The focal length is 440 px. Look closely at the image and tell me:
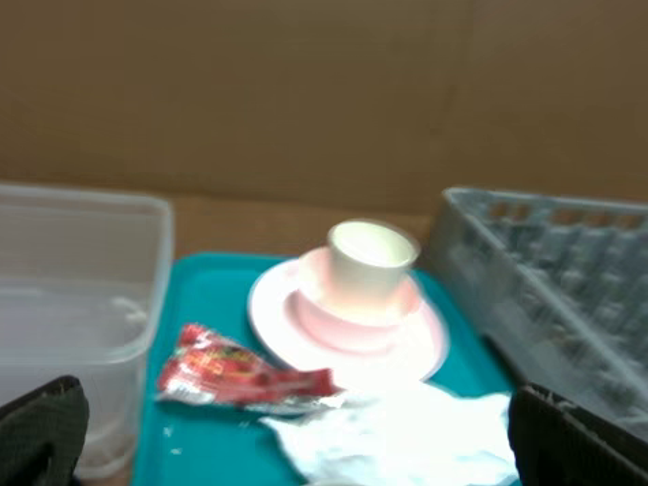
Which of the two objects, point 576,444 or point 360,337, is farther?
point 360,337

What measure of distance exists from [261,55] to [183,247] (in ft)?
0.846

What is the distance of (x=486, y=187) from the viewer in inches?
28.43

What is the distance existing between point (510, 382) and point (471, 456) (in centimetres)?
10.0

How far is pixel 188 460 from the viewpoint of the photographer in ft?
0.951

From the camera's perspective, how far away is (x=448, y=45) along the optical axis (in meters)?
0.588

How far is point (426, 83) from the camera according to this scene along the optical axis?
24.06 inches

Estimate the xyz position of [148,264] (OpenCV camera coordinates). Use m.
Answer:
(-0.164, 0.020, 0.404)

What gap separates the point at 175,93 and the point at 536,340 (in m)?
0.493

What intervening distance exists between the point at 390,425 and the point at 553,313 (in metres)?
0.166

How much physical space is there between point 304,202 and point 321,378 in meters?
0.384

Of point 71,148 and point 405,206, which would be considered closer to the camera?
point 71,148

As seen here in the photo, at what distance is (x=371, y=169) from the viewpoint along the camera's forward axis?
0.665m

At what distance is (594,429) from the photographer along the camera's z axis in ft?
0.242

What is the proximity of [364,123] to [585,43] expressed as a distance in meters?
0.321

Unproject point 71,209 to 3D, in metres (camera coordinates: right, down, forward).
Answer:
(-0.209, -0.028, 0.354)

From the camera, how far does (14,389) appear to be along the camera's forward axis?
227 millimetres

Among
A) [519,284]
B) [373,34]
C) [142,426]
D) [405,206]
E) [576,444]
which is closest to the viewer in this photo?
[576,444]

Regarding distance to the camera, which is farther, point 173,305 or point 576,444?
point 173,305

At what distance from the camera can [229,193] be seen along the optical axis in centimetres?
64.3

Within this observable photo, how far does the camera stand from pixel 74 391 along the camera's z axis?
0.288ft

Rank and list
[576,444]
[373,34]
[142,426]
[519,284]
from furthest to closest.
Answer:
[373,34], [519,284], [142,426], [576,444]

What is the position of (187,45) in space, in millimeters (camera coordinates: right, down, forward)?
(-166, -239, 528)
